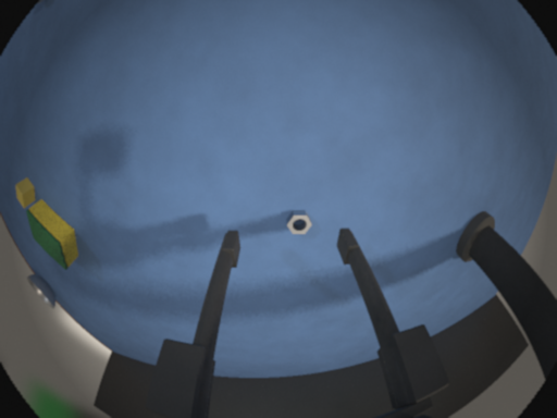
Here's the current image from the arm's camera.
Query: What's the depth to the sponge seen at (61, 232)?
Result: 15.7 centimeters
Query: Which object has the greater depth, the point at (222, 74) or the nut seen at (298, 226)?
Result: the nut seen at (298, 226)
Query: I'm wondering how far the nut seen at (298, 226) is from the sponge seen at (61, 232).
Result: 33.1 centimeters
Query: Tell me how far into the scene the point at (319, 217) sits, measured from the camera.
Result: 18.0 centimeters
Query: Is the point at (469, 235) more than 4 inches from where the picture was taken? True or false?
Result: true
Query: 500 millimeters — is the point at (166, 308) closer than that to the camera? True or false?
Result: true
